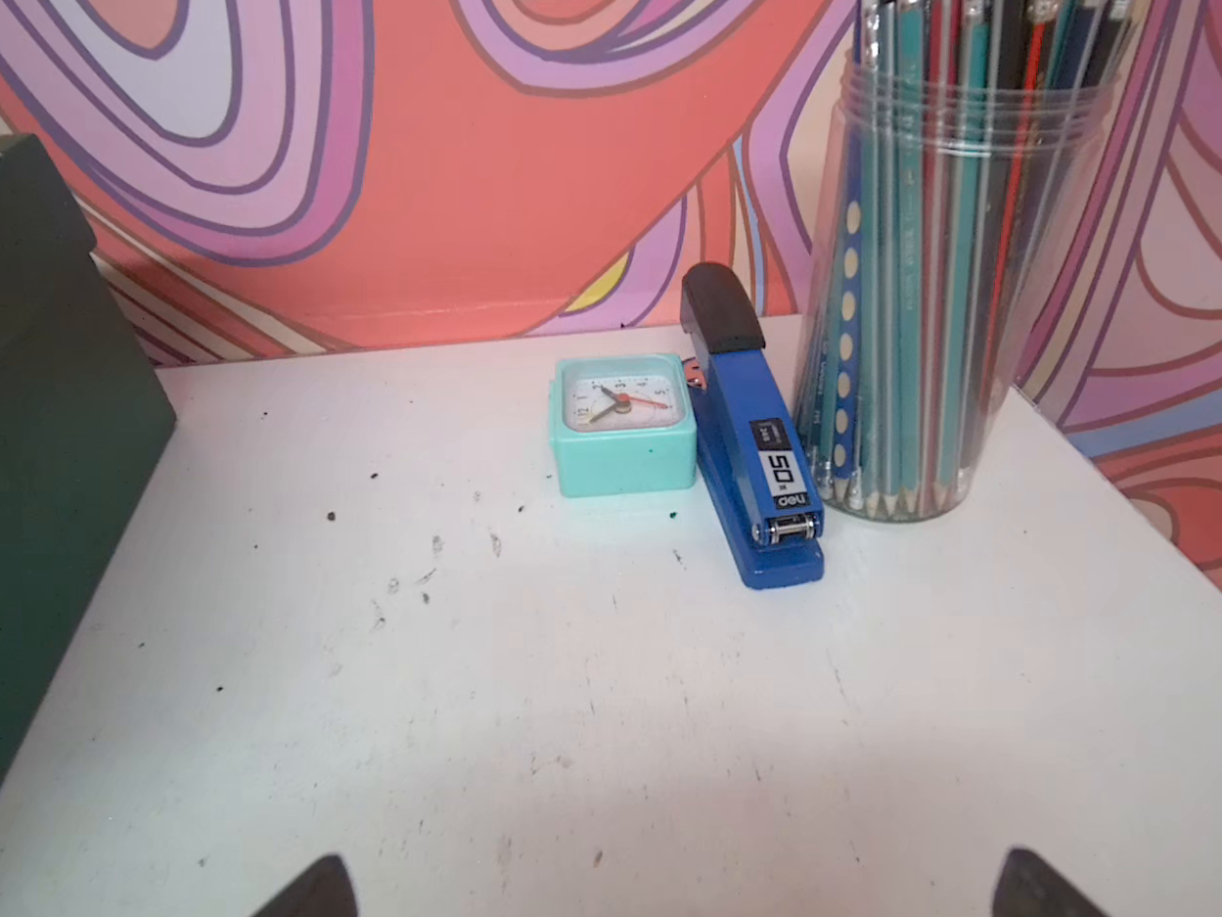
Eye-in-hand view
width across the pen cup at [956, 174]: 81 millimetres
viewer distance to the pen cup at [956, 174]: 201 millimetres
the blue stapler at [753, 463] / the pen cup at [956, 174] distance: 111 millimetres
the teal clock at [623, 431]_width: 62 millimetres
distance from camera to the blue stapler at [753, 463]: 257 millimetres
